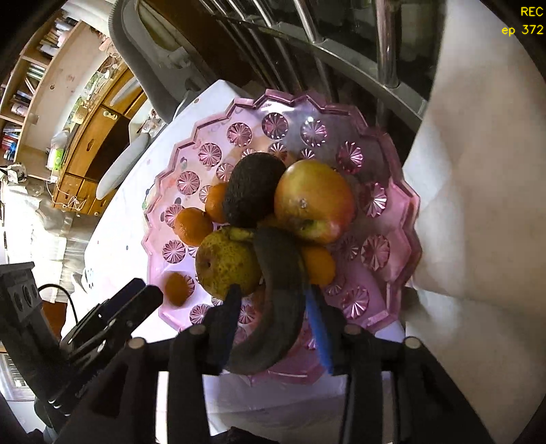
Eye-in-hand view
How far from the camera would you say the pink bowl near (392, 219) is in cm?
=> Estimated at 13.8cm.
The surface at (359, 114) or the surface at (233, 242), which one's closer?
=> The surface at (359, 114) is nearer.
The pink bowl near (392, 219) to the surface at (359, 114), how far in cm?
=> 8.8cm
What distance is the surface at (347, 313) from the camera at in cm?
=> About 15.0cm.
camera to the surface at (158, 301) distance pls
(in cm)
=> Depth: 14.1cm.
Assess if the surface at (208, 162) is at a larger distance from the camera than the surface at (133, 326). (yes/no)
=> Yes.
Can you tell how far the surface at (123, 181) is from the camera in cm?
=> Looks like 40.7cm.
